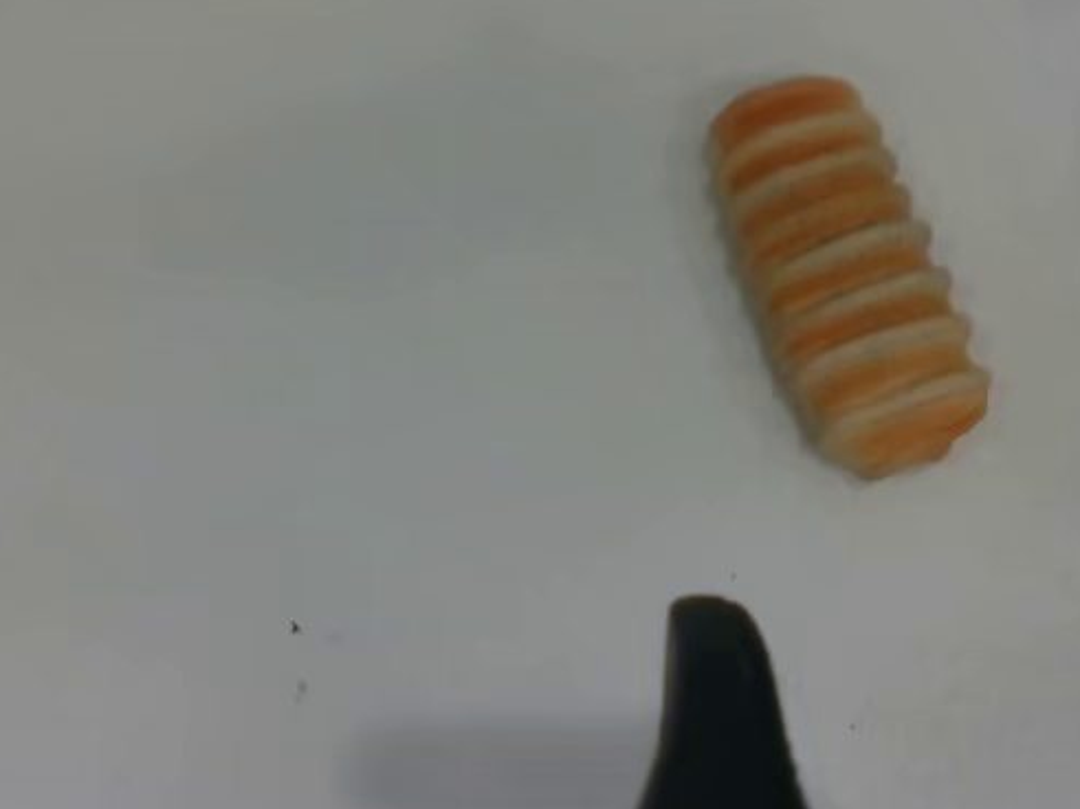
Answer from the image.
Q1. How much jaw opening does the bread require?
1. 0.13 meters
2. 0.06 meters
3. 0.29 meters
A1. 2

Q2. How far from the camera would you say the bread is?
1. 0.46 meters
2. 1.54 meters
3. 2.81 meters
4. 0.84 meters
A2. 1

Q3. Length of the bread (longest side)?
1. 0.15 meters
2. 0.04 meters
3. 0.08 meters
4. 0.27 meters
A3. 1

